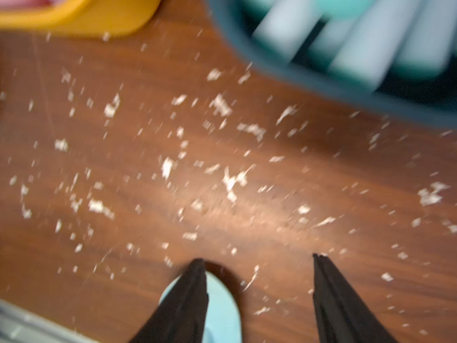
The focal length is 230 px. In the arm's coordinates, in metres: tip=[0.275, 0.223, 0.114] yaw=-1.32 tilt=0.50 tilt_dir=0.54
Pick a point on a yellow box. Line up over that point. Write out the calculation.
Yellow box: at (113, 3)
Where the gripper would land: (269, 208)
Offset right in the picture ≈ -0.101 m
Offset up in the picture ≈ 0.135 m
Picture right, in the arm's axes = (cos(yaw), sin(yaw)) = (cos(-1.32), sin(-1.32)) = (0.248, -0.969)
Picture up, in the arm's axes = (-sin(yaw), cos(yaw)) = (0.969, 0.248)
Move = offset right × picture right + offset up × picture up = -0.101 × (0.248, -0.969) + 0.135 × (0.969, 0.248) = (0.106, 0.131) m
Goal = tip + move = (0.275, 0.223) + (0.106, 0.131) = (0.381, 0.354) m
Distance to move = √(0.106² + 0.131²) = 0.169 m
Lined up to begin with (within 0.02 m)? 0.169 ≥ 0.02, so no
